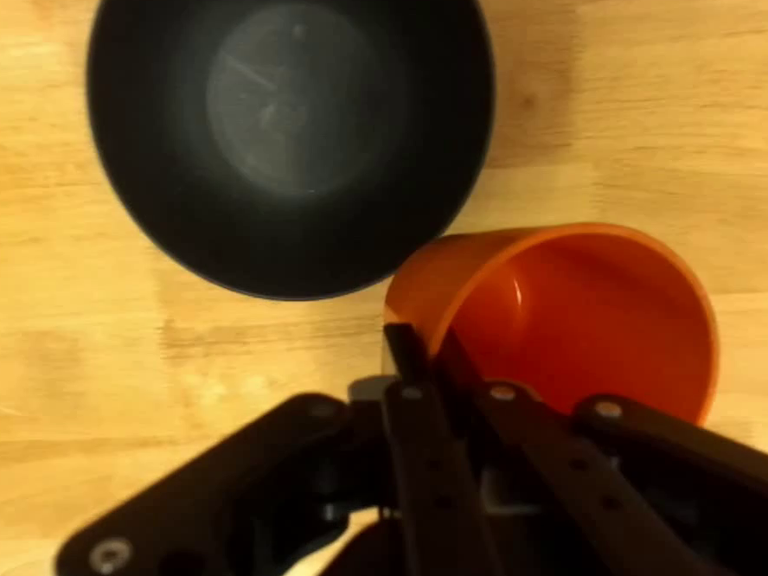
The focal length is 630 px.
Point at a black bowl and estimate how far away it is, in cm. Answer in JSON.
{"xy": [291, 100], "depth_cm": 32.7}
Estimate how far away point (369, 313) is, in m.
0.366
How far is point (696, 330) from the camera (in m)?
0.171
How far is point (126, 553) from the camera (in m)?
0.085
